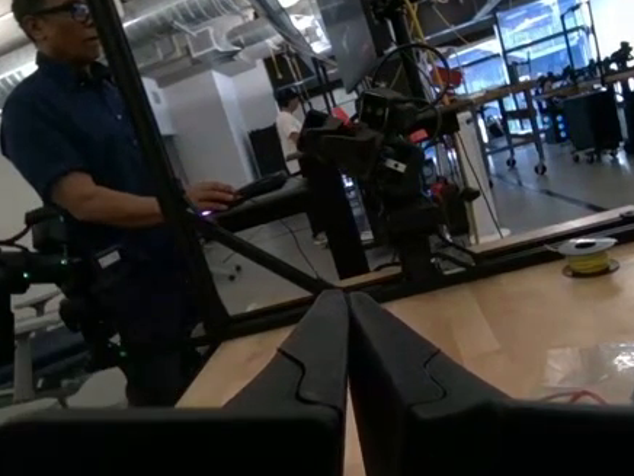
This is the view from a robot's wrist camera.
**Give the depth of the spot at x=249, y=128 relative to the camera. Roughly is fine.**
about 5.4 m

**Tell me the distance from the viewpoint to the spot at x=245, y=208. Roughly is fine.**
about 1.2 m

**How far into the scene is the spot at x=516, y=114, counting from the camera? Roughly is fine.**
about 5.1 m

**Can you tell how far the spot at x=573, y=82 is from the camera? Roughly is fine.**
about 4.8 m

**Which of the spot at x=227, y=0 and the spot at x=111, y=335 is at the front, depth-wise?**
the spot at x=111, y=335

